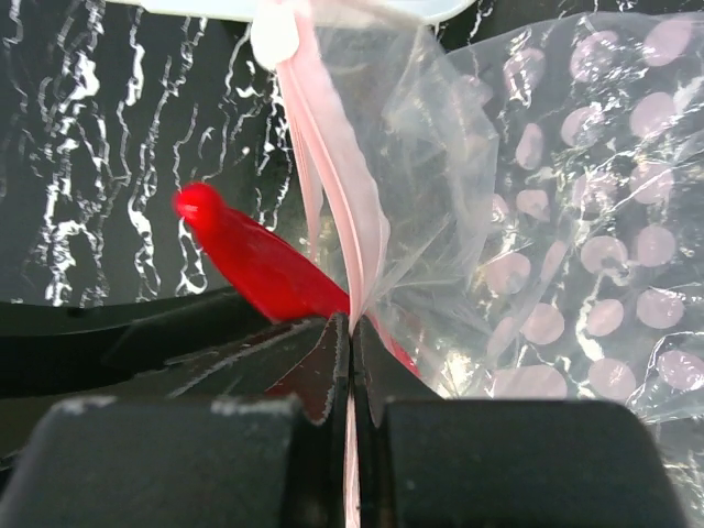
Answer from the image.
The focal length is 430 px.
Prompt: How far does the camera sit from pixel [196, 278]?
Response: 38.2cm.

Prompt: What's the length of the vector from pixel [196, 278] to pixel [282, 256]?
Response: Looks like 26.4cm.

Prompt: distance camera pixel [282, 256]
Response: 14.6cm from the camera.

